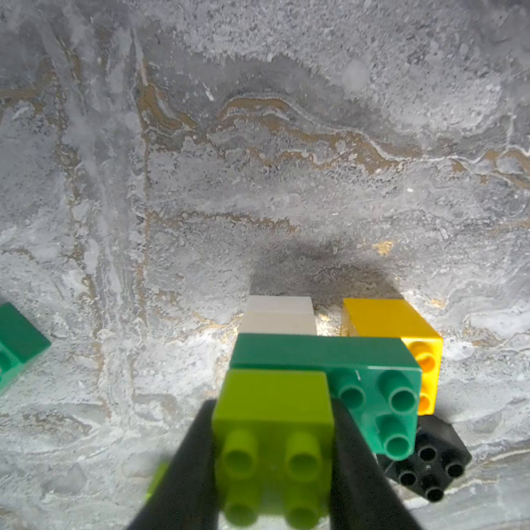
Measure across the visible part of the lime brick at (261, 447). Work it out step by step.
True span ≈ 2.9 cm
Opposite edges: (215, 446), (331, 451)
Apparent span = sqrt((331 - 215)^2 + (451 - 446)^2) = 116 px
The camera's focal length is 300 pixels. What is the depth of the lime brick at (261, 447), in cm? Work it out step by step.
Distance = focal length * true span / apparent span = 300 * 2.9 / 116 = 7.5 cm
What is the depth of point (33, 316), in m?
0.149
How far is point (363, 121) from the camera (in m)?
0.120
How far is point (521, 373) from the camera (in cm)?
14.2
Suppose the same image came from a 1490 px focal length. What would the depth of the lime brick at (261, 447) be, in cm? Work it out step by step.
Distance = focal length * true span / apparent span = 1490 * 2.9 / 116 = 37.2 cm
